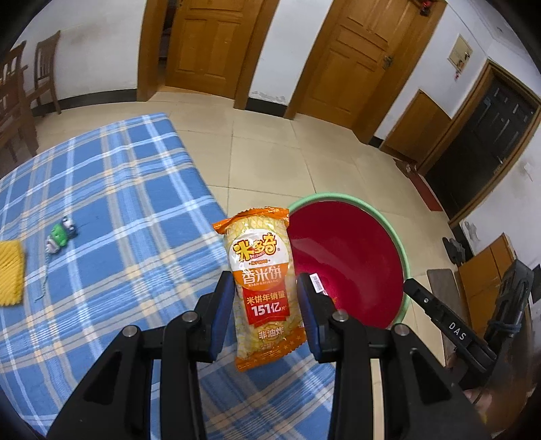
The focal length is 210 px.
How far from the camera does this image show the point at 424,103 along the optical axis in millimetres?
1417

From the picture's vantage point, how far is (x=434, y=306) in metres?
0.137

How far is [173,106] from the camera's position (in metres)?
1.365

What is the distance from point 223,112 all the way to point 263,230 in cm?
166.2

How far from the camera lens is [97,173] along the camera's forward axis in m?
0.202

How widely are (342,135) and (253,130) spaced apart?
38.78 inches

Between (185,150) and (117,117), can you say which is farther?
(117,117)

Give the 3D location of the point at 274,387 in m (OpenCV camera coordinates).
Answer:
(0.005, 0.136, 0.134)

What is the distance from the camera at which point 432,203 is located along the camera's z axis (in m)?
1.751

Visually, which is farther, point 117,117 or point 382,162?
point 382,162

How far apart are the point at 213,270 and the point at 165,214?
8.1 centimetres

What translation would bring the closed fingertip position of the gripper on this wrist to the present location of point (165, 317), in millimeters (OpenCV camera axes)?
(-85, 43, 15)

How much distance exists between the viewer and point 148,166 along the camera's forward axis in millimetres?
234

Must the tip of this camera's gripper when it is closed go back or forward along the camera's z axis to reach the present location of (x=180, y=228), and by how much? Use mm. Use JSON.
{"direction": "forward", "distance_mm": 68}

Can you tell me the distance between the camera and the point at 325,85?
1.604m

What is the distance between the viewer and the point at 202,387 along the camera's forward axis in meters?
0.120

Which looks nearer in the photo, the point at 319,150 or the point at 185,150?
the point at 185,150

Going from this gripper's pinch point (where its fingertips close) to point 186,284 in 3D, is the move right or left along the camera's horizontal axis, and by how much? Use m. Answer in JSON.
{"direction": "left", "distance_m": 0.072}

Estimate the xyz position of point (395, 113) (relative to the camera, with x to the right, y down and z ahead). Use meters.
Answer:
(1.305, -1.125, 1.615)

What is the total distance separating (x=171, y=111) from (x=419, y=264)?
82.69 inches

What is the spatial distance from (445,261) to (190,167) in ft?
6.222

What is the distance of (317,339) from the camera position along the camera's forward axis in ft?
0.222

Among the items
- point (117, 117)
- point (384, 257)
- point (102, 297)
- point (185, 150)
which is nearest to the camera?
point (102, 297)

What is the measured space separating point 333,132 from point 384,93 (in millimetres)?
709

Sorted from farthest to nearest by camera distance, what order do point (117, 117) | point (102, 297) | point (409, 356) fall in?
point (117, 117)
point (102, 297)
point (409, 356)

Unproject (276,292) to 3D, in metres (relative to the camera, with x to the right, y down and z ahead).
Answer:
(0.004, 0.035, 0.103)

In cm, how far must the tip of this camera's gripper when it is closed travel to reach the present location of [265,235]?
3.8
